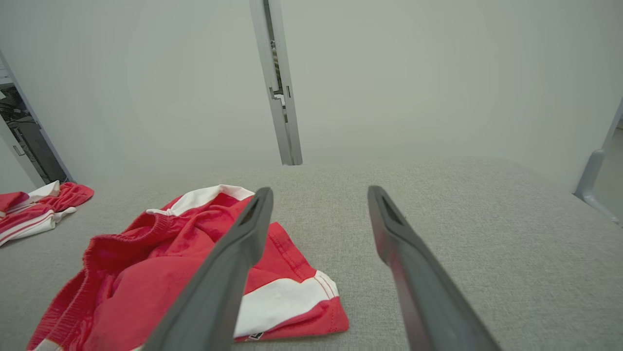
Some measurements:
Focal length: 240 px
How far into the scene is the spot at column 179, row 15, counting from the camera? Answer in mm. Roughly is fine. Roughly 675 millimetres
Given the spot at column 460, row 256 and the spot at column 411, row 132, return the one closer to the camera. The spot at column 460, row 256
Is the spot at column 96, row 42 nearer to the camera than the spot at column 188, row 224, or the other way round? The spot at column 188, row 224
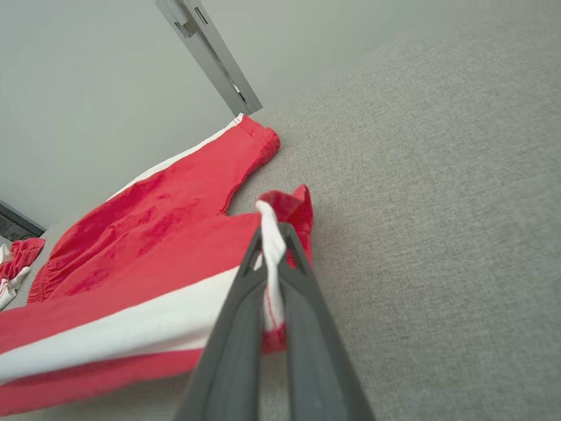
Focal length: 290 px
How far into the scene is the spot at column 415, row 347, counting from the camera? Answer in mm. Roughly is fine. Roughly 138 millimetres
Given the spot at column 532, row 24 and the spot at column 491, row 256, return the one closer to the camera. The spot at column 491, row 256
Is the spot at column 17, row 97 nearer to the camera than the spot at column 71, row 162, or the other way round? The spot at column 17, row 97
